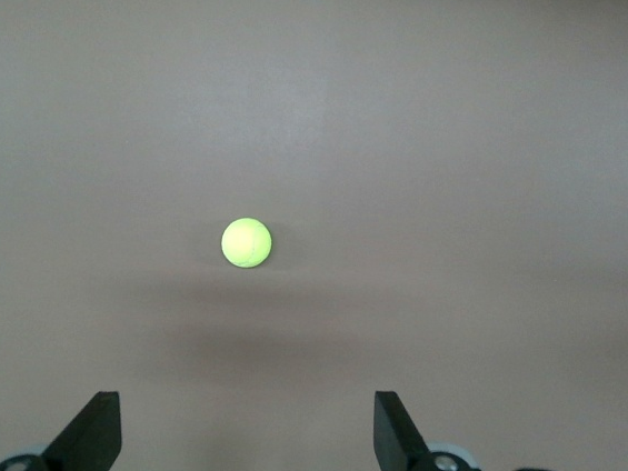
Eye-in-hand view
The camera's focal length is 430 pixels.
Question: In this wrist-cam shot, is the tennis ball right of the fingers?
Answer: no

Question: If I'm looking through this camera, how far away is the tennis ball? Answer in metres.
Answer: approx. 0.559 m

